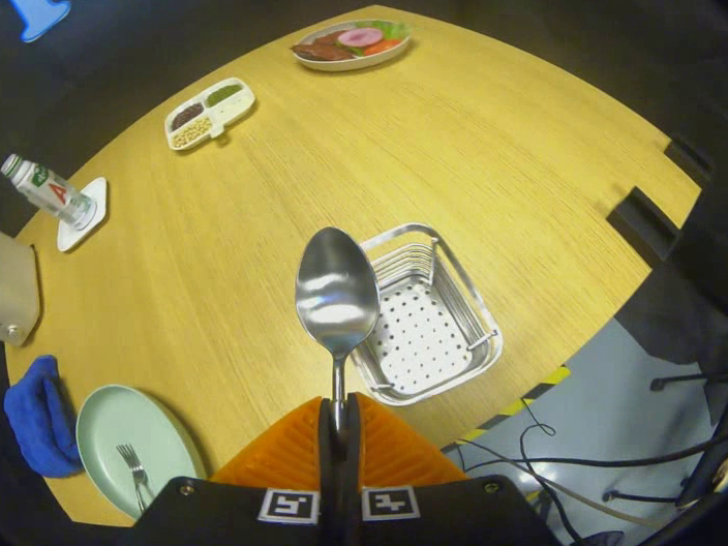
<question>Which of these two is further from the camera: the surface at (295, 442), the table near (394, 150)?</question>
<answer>the table near (394, 150)</answer>
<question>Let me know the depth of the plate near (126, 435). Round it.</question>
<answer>approximately 10 inches</answer>
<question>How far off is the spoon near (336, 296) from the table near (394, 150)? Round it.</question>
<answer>approximately 11 inches</answer>
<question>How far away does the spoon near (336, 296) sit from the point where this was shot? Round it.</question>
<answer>approximately 6 inches</answer>
